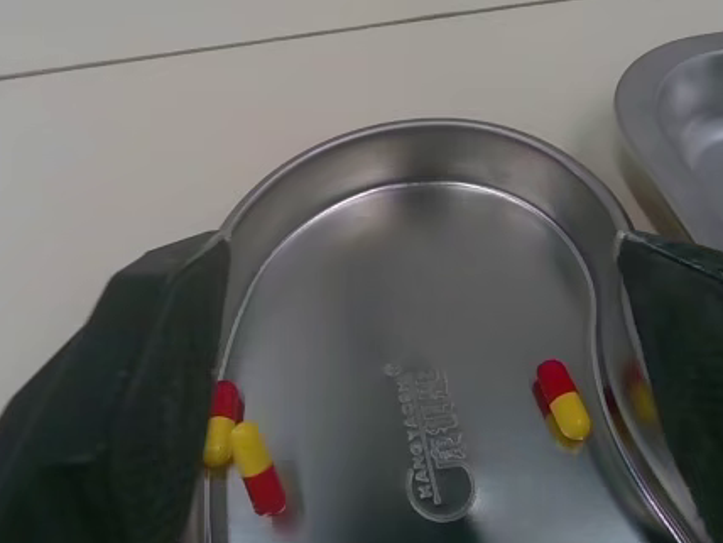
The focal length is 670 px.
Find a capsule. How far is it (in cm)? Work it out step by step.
Pixel: (255, 467)
Endpoints: (237, 424), (275, 515)
Apparent size = sqrt((275 - 237)^2 + (515 - 424)^2) = 99 px
True size ≈ 2.1 cm
Depth = focal length * true size / apparent size = 670 * 2.1 / 99 = 14.2 cm
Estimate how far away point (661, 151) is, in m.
0.18
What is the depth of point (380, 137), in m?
0.20
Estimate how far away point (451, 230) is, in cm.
19.7
